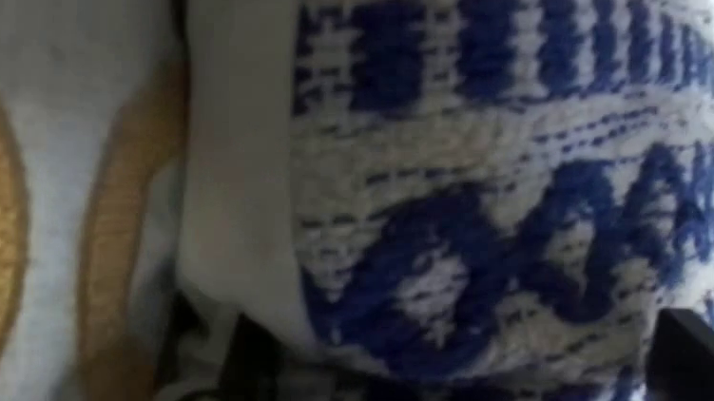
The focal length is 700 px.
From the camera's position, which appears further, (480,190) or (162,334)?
(162,334)

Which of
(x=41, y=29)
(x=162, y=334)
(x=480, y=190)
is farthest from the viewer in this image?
(x=162, y=334)

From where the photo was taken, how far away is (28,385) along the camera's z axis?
0.111 m

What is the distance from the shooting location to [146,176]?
0.431 ft

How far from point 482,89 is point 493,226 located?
1.00 inches

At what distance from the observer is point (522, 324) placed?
0.448ft

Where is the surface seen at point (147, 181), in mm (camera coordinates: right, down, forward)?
(-40, -3, 132)

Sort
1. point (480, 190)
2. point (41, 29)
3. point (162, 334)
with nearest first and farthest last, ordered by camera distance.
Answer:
1. point (41, 29)
2. point (480, 190)
3. point (162, 334)

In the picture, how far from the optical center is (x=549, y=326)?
0.461 ft

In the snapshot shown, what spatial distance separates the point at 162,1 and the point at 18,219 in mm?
49

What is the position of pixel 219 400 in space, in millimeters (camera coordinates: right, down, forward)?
(-23, 33, 113)

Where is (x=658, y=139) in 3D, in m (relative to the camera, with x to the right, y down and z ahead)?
(0.073, -0.015, 0.174)

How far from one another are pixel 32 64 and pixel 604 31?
0.109 metres

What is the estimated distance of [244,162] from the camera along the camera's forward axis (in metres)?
0.119

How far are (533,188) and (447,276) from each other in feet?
0.084

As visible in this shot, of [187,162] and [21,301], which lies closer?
[21,301]

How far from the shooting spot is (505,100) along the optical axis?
12.7 centimetres

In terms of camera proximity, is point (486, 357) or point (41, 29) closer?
point (41, 29)

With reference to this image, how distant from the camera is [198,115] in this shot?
0.128 metres

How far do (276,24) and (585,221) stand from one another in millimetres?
77

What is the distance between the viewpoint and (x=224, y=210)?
12.3 cm

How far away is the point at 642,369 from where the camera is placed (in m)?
0.158
